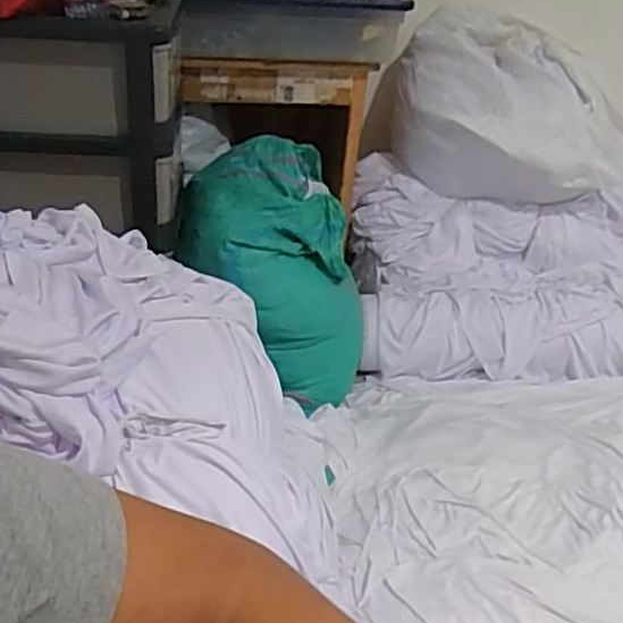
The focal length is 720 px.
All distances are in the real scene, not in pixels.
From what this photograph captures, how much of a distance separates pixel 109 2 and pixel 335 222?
25.15 inches

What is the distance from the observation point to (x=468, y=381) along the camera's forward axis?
1907 mm

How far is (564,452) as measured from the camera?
1596 mm

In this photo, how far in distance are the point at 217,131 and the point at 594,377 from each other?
1.178 meters

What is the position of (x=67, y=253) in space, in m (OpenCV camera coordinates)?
(-0.350, -0.083, 1.011)

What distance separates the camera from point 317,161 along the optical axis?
1.851m

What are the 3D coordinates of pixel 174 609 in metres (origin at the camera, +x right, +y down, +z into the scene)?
(-0.059, 0.128, 0.301)

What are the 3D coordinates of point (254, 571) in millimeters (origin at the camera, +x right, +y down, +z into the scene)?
(-26, 121, 330)

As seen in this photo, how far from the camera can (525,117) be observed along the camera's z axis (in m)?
1.767

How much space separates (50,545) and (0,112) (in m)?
1.306

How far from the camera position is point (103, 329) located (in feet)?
2.878

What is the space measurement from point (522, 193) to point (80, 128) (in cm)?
116.8

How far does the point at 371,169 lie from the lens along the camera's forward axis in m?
2.115

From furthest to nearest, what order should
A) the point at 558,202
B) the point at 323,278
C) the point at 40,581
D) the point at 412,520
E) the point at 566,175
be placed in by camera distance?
the point at 558,202 > the point at 566,175 > the point at 323,278 > the point at 412,520 > the point at 40,581

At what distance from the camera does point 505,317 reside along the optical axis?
1.860 metres

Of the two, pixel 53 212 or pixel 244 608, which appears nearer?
pixel 244 608

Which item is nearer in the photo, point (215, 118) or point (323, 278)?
point (323, 278)

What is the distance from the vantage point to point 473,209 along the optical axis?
203.2 cm

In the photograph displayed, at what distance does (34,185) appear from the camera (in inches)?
56.76

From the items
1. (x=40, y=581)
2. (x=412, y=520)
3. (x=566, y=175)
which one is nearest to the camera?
(x=40, y=581)

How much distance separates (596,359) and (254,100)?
1.108 meters

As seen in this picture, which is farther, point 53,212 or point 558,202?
point 558,202

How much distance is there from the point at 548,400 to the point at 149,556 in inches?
64.70
